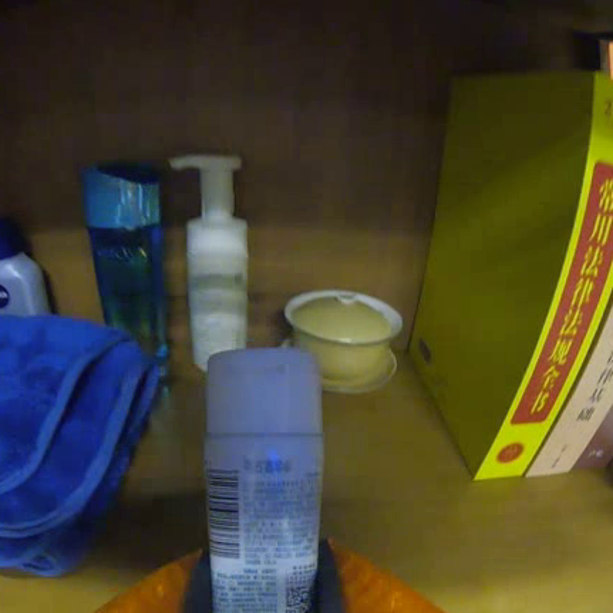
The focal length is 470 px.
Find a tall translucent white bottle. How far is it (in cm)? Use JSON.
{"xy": [263, 481], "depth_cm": 11.5}
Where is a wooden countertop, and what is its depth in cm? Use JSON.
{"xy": [525, 552], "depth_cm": 21.7}
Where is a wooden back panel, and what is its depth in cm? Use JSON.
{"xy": [255, 83], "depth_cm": 27.0}
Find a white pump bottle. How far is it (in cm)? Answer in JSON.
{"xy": [215, 266], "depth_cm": 32.2}
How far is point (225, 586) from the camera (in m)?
0.116
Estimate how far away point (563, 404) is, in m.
0.230
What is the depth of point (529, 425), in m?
0.240
